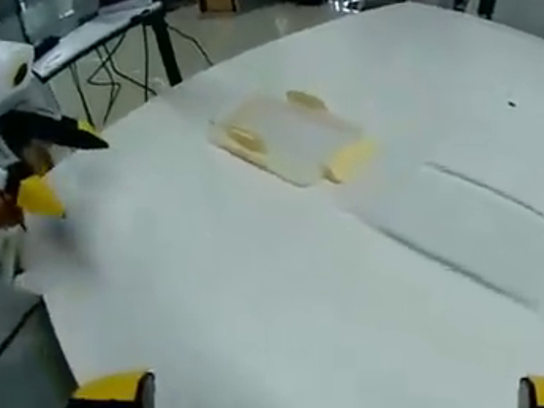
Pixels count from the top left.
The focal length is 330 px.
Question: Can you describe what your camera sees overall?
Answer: A large white tabletop fills most of the view, with a clear item that has yellowish pieces at its edges lying on it and two thin dark lines to the right. Yellow and black tips show at the bottom edge, and more yellow and black parts are at the left. Behind the table are a shiny floor, some dark cables and another table with a dark leg.

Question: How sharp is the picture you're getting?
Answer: Blurry and low resolution

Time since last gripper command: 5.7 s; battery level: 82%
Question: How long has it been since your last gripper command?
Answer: It has been 5.7 seconds since my last gripper command.

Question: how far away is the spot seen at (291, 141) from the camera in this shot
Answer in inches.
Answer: 14.1

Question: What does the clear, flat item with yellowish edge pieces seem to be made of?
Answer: It seems to be made of clear plastic.

